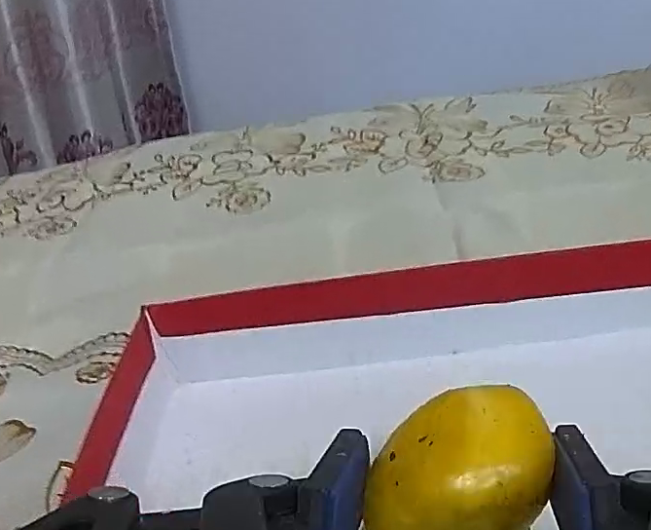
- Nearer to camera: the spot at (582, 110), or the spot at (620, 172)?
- the spot at (620, 172)
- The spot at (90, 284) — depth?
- approximately 35.8 cm
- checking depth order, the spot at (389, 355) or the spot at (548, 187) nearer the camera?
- the spot at (389, 355)
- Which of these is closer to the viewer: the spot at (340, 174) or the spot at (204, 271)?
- the spot at (204, 271)
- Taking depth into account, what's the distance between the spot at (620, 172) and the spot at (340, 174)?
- approximately 15.9 cm
